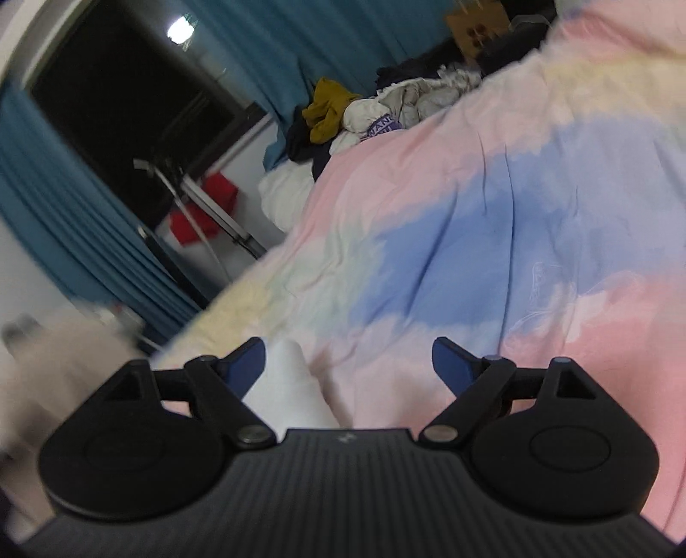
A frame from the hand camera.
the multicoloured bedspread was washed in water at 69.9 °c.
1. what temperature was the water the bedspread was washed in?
the bedspread was washed at 69.9 °c.
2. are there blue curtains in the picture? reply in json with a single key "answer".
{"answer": "yes"}
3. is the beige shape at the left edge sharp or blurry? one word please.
blurry
4. Quick one: depth of point (x=176, y=252)? Give it in centimetres. Leave out the unit.
167.8
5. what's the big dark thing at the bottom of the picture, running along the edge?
it's the black gripper, with its two jaws pointing up into the view.
